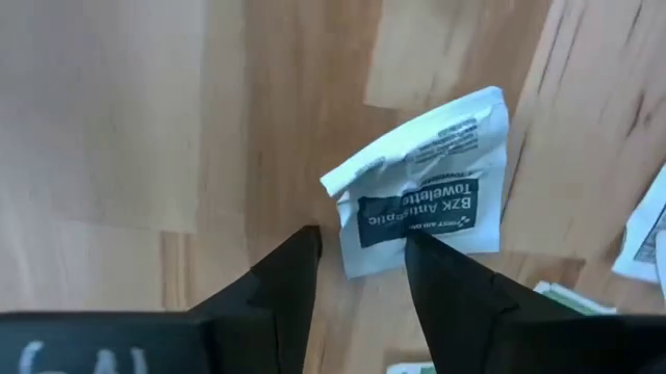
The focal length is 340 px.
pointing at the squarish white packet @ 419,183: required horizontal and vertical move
Right: 12 mm, then up: 27 mm.
